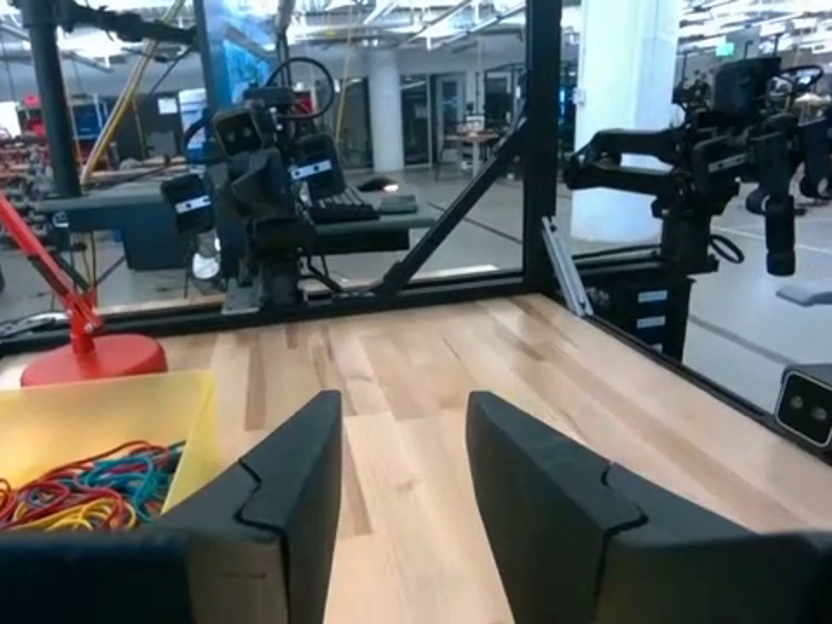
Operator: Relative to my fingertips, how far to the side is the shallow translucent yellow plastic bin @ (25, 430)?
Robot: The side offset from the fingertips to the shallow translucent yellow plastic bin @ (25, 430) works out to 238 mm left.
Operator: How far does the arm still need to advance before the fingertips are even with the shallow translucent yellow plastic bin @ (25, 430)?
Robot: Along the gripper's pointing direction, the shallow translucent yellow plastic bin @ (25, 430) lies ahead of the fingertips by 237 mm.
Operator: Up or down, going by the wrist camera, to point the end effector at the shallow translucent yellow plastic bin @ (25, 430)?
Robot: Seen from the hand camera, aiming at the shallow translucent yellow plastic bin @ (25, 430) calls for a shift down.
